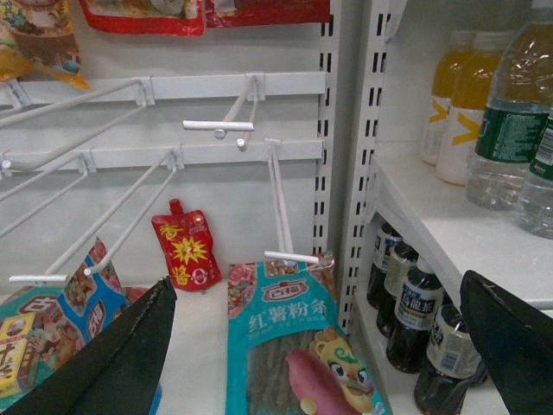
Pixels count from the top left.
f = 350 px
The direct distance between the red pouch near (186,250) and the upright post near (361,173) works out to 0.331 m.
Between the spot at pixel (203,330) and the teal snack bag near (298,346), the object deeper in the scene is the spot at pixel (203,330).
In this image, the depth of the spot at pixel (400,162) is roughly 0.544 m.
The teal snack bag near (298,346) and the spot at pixel (82,186) sit about 0.412 m from each other.
As the crow flies, the spot at pixel (436,248) to the spot at pixel (400,162) is 0.226 m.
The red pouch near (186,250) lies at roughly 0.609 m from the camera.
The range from the camera to the upright post near (361,173) is 0.593 m.
The spot at pixel (390,113) and the spot at pixel (395,221) differ in depth, and the closer of them is the spot at pixel (395,221).
